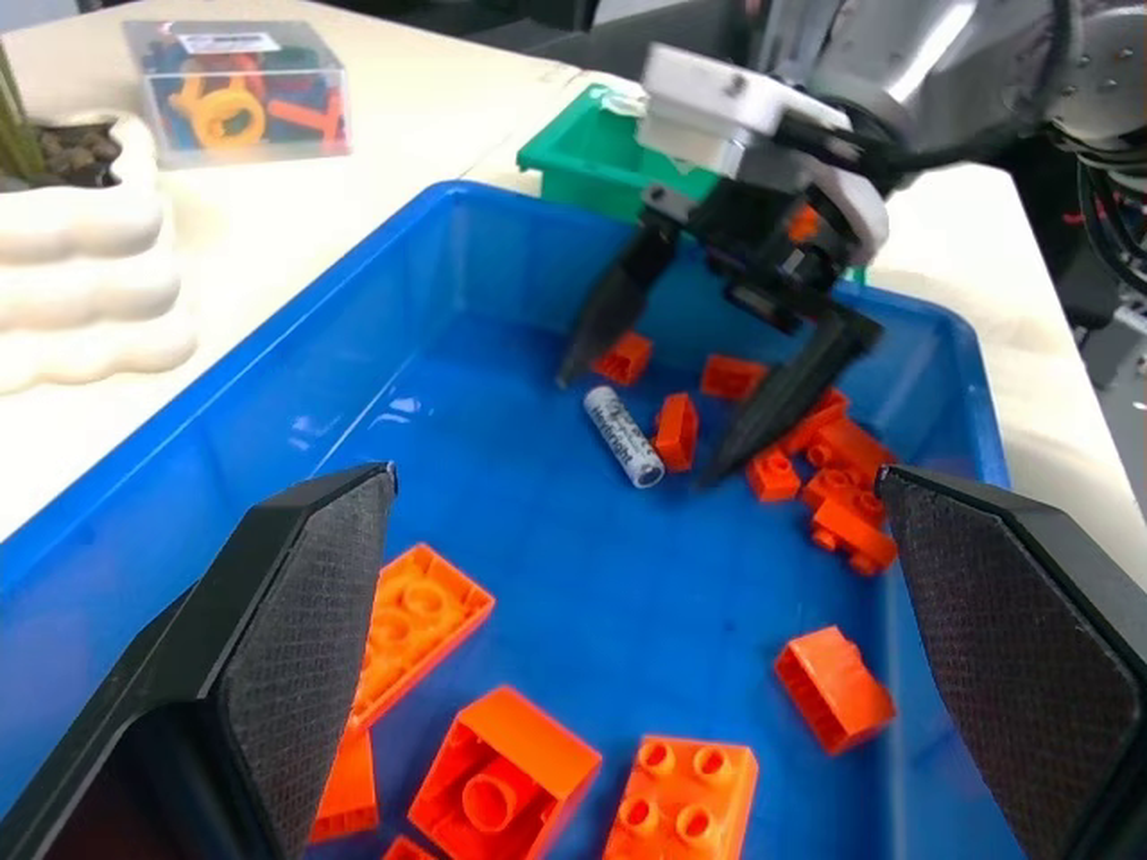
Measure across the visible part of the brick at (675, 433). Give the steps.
True span ≈ 3.2 cm
Edge pixels: (670, 470), (681, 393)
Apparent span = √((681 - 670)² + (470 - 393)²) = 78 px
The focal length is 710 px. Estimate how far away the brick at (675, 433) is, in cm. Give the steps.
Depth = focal length · true span / apparent span = 710 · 3.2 / 78 = 29.1 cm
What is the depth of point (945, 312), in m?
0.285
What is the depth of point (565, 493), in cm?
25.9
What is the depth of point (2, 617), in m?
0.145
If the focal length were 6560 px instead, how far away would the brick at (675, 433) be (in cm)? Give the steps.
Depth = focal length · true span / apparent span = 6560 · 3.2 / 78 = 269.1 cm
